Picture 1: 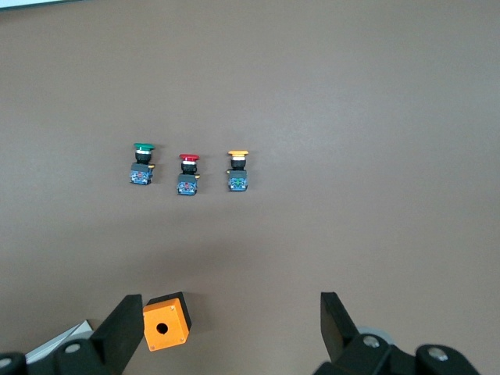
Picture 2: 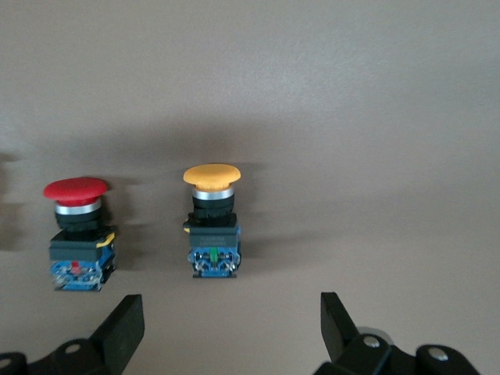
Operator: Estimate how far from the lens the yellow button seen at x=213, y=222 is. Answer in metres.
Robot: The yellow button seen at x=213, y=222 sits about 0.210 m away.
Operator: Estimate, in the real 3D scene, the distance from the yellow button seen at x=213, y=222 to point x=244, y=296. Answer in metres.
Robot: Looks like 0.081 m.
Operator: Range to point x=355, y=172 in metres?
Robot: It's 0.227 m away.
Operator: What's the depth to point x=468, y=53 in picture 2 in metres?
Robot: Roughly 0.207 m from the viewpoint.
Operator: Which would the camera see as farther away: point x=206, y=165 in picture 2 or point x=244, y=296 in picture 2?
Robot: Point x=244, y=296 in picture 2 is deeper.
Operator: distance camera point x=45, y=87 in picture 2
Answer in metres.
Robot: It's 0.207 m away.
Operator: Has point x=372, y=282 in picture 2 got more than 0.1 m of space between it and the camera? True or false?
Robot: True
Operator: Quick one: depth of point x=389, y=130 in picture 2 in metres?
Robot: Estimated at 0.219 m.
